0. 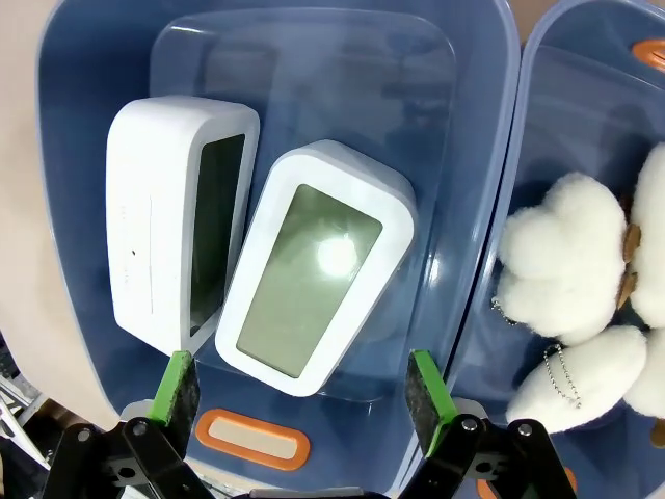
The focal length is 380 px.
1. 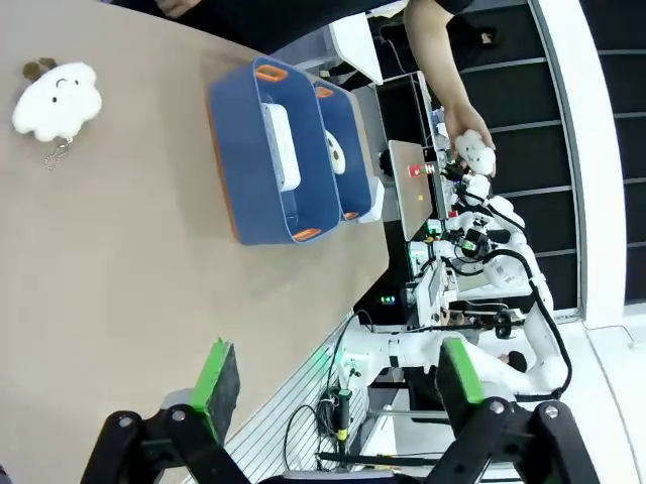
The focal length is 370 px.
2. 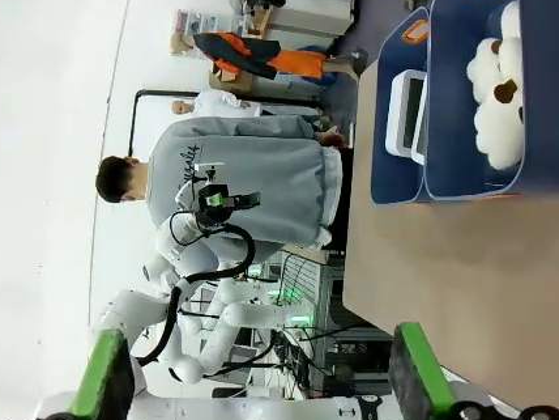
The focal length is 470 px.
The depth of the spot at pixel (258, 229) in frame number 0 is 17.3 cm.
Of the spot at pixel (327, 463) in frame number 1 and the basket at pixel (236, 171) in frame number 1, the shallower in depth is the basket at pixel (236, 171) in frame number 1.
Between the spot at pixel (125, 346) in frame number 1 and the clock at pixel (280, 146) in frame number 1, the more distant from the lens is the clock at pixel (280, 146) in frame number 1.
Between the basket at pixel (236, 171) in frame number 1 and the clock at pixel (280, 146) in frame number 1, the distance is 7.2 cm.
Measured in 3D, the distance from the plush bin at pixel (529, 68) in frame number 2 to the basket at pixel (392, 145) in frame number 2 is 34.3 cm.
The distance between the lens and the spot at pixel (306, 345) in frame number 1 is 68.0 cm.
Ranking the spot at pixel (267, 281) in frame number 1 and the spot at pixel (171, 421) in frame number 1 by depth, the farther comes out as the spot at pixel (267, 281) in frame number 1.
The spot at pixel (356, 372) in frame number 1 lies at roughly 111.2 cm from the camera.
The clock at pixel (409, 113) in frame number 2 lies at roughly 69.3 cm from the camera.
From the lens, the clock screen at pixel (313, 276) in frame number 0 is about 17.8 cm away.
